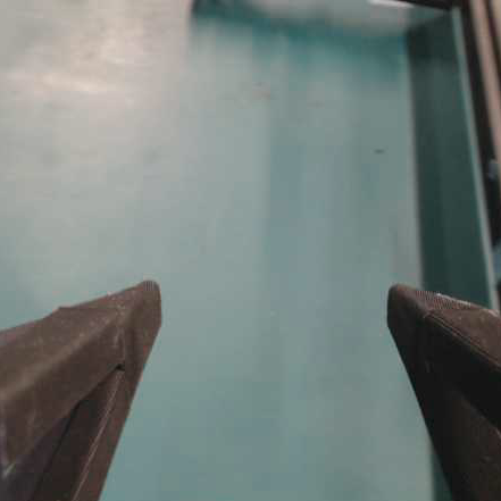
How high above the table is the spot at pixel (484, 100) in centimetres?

3.1 centimetres

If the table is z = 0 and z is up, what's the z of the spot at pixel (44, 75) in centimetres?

0.0 centimetres

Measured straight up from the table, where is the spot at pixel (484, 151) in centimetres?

2.6 centimetres

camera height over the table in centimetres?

25.5 centimetres

